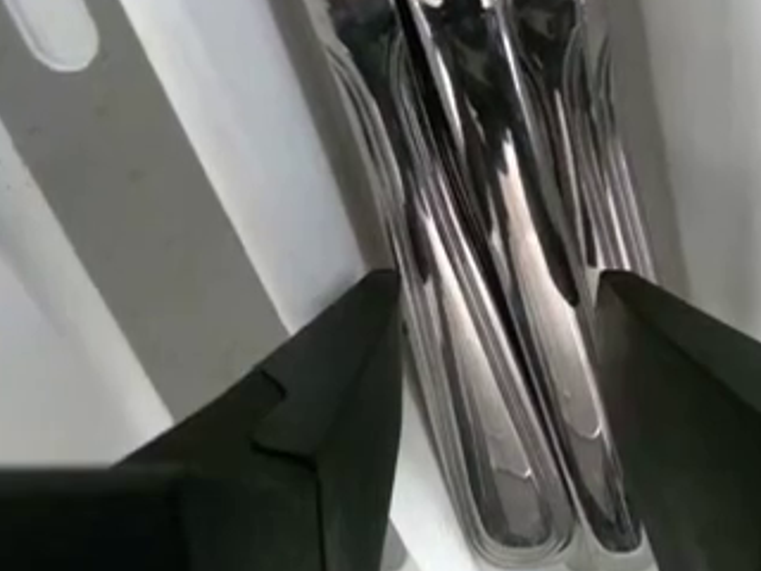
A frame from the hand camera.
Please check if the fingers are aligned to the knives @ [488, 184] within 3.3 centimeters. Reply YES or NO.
YES
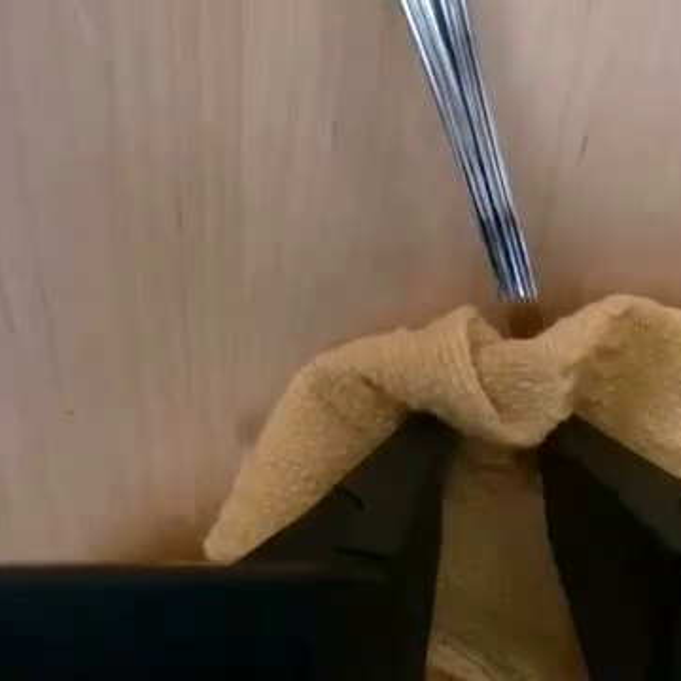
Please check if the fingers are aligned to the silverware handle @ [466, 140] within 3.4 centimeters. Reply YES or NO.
NO
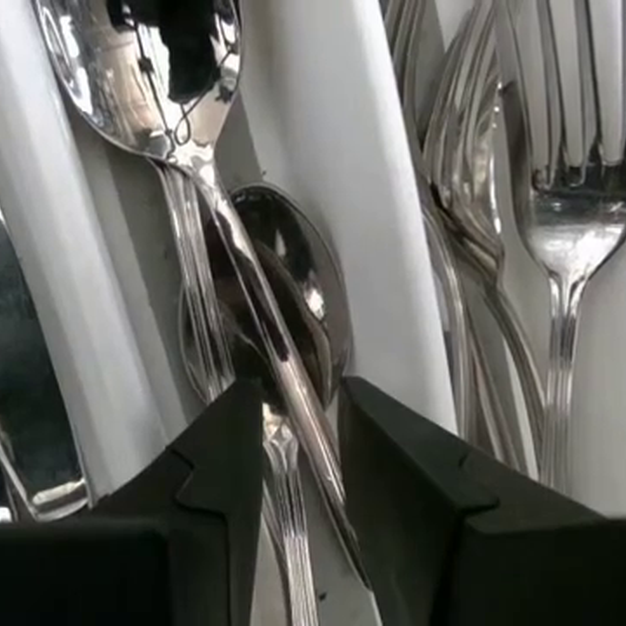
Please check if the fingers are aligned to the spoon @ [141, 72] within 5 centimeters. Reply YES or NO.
NO
